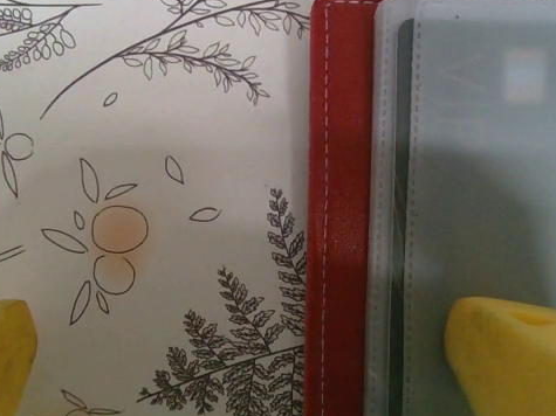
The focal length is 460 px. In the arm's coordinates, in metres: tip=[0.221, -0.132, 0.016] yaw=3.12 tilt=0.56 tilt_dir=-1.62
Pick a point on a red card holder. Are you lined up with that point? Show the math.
Red card holder: at (343, 13)
Spot straight below the gripper: (257, 309)
Error right in the picture ≈ 0.020 m
Error up in the picture ≈ 0.064 m
Picture right, in the arm's axes = (cos(yaw), sin(yaw)) = (cos(3.12), sin(3.12)) = (-1.000, 0.022)
Picture up, in the arm's axes = (-sin(yaw), cos(yaw)) = (-0.022, -1.000)
Move = error right · picture right + error up · picture up = 0.020 · (-1.000, 0.022) + 0.064 · (-0.022, -1.000) = (-0.021, -0.064) m
New position = tip + move = (0.221, -0.132) + (-0.021, -0.064) = (0.200, -0.196) m
Length of the move = √((-0.021)² + (-0.064)²) = 0.067 m
Lined up (within 0.02 m)? 0.067 ≥ 0.02, so no
